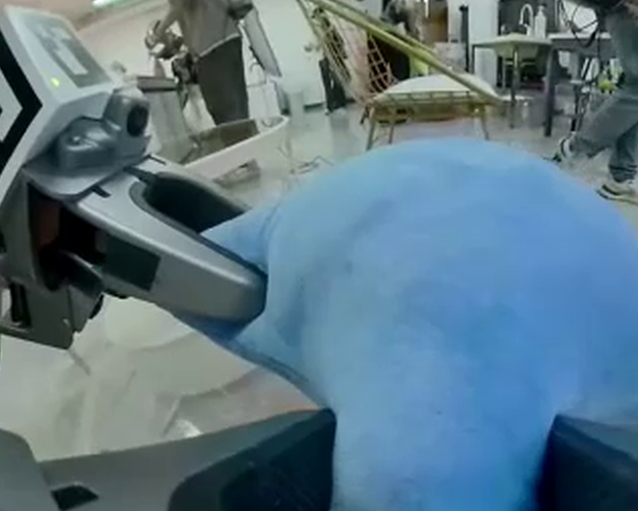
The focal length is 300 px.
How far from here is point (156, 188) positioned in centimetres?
19.8

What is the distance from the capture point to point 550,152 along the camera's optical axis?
5.160 feet

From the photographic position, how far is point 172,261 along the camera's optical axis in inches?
5.18

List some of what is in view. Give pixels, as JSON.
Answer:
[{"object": "blue star pillow", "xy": [483, 279]}, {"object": "gold wire chair", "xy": [390, 67]}]

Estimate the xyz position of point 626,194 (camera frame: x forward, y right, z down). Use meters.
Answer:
(0.896, 1.334, -0.297)

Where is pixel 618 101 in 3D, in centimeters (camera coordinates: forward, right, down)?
(68.5, 102.2, -59.6)

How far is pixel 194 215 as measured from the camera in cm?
21.4

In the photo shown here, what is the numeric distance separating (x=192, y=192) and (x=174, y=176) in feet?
0.05

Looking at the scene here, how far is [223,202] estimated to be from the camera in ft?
0.71

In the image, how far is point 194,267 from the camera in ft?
0.44

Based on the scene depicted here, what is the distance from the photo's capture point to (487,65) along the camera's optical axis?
2.80m

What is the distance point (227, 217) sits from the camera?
0.714 ft

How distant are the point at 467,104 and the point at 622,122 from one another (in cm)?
81.6
